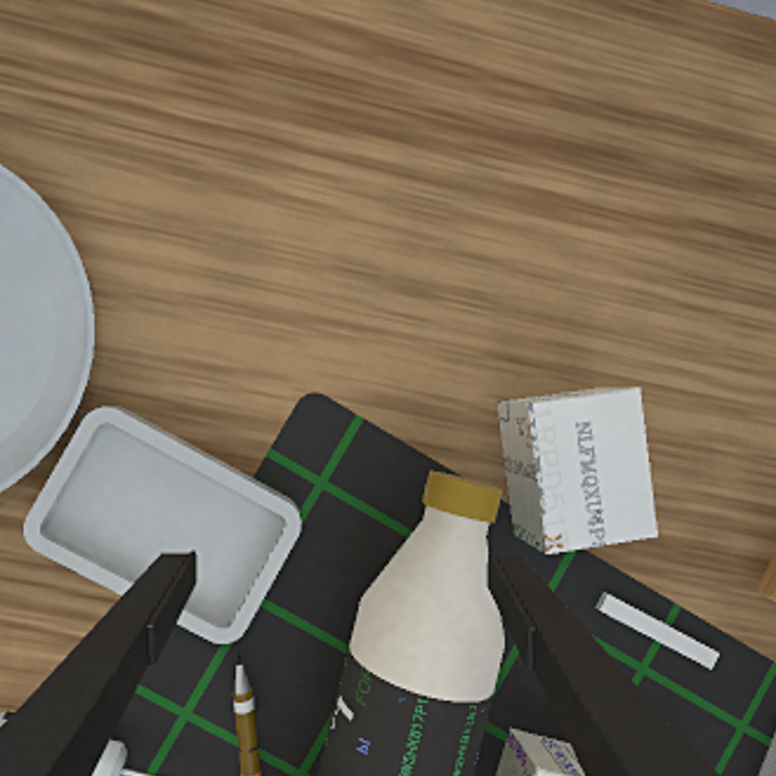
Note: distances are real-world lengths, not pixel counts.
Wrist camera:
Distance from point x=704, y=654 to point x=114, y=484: 27.9 centimetres
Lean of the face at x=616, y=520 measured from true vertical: 90 deg
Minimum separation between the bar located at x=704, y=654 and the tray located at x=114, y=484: 14.3 centimetres
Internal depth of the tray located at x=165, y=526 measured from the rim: 0.8 centimetres
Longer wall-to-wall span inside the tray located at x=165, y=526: 8.8 centimetres
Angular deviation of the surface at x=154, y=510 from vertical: 90 deg
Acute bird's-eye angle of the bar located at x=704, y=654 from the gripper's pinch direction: 28 deg
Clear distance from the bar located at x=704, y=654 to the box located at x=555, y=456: 3.3 centimetres
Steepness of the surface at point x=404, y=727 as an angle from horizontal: 18 deg
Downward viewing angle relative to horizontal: 81 deg
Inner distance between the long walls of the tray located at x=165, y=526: 5.3 centimetres
